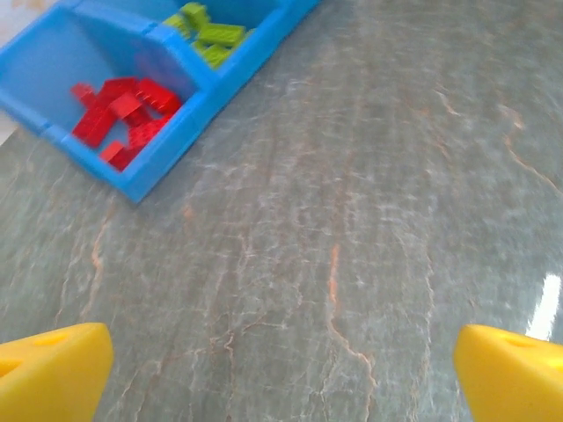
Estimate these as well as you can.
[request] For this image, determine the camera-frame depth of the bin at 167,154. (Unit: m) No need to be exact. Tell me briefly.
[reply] About 0.38 metres.
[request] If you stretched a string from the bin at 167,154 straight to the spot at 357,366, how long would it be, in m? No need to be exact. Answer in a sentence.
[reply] It comes to 0.28 metres.
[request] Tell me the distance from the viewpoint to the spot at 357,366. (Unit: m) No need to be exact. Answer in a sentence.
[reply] I'd estimate 0.28 metres.
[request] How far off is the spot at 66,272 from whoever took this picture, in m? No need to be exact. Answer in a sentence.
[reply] The depth is 0.38 metres.
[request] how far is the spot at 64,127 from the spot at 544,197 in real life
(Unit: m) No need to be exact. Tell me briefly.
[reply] Straight line: 0.57 metres.
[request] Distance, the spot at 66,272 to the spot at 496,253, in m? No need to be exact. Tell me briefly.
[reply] About 0.43 metres.
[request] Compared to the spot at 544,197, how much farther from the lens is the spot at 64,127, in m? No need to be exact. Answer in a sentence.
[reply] I'd say 0.16 metres.
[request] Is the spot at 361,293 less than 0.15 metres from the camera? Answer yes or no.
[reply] No.
